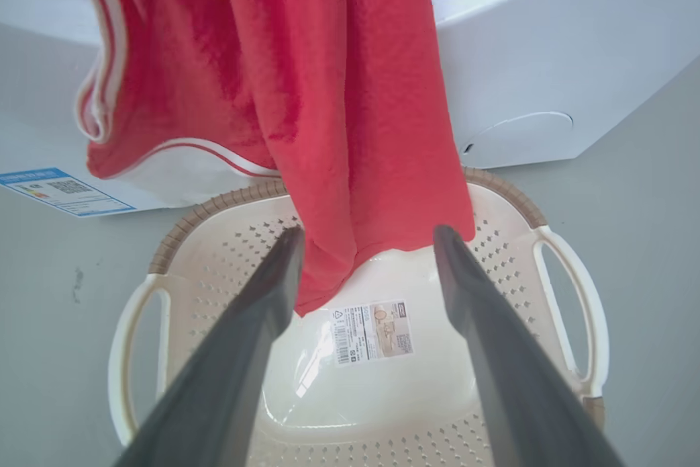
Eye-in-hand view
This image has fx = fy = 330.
- the paper label at (370, 326) broader than 4.1 centimetres
- Yep.
- The paper label at (370, 326) — real length? Roughly is fine.
- 8 centimetres.
- What's the distance between the basket at (382, 410) and the paper label at (370, 326)? Roughly is fine.
- 8 centimetres.
- Depth-wise, which is further back, the red garment at (284, 71) or the basket at (382, 410)?
- The basket.
